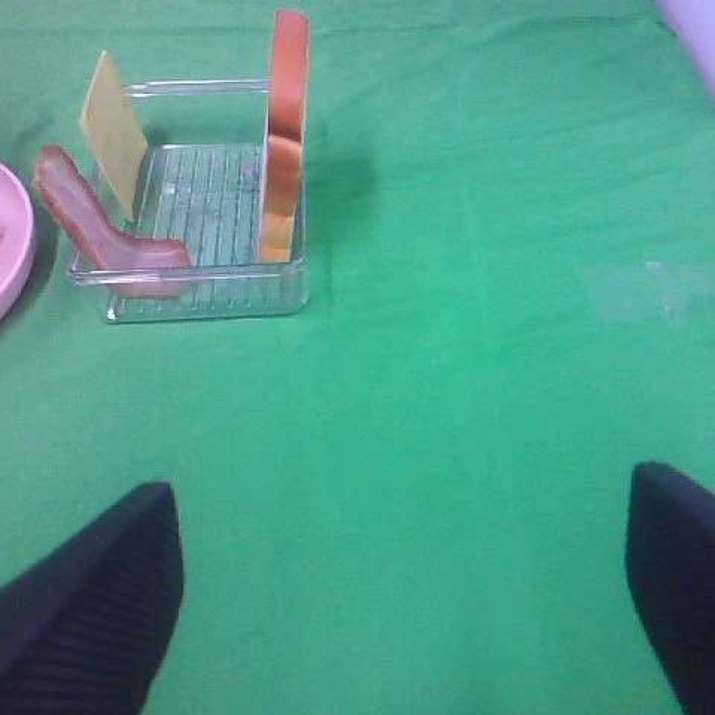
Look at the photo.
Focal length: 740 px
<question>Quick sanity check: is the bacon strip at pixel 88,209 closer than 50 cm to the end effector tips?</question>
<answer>yes</answer>
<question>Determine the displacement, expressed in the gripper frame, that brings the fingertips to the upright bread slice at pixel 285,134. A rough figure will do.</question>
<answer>5 cm to the left / 3 cm up / 32 cm forward</answer>
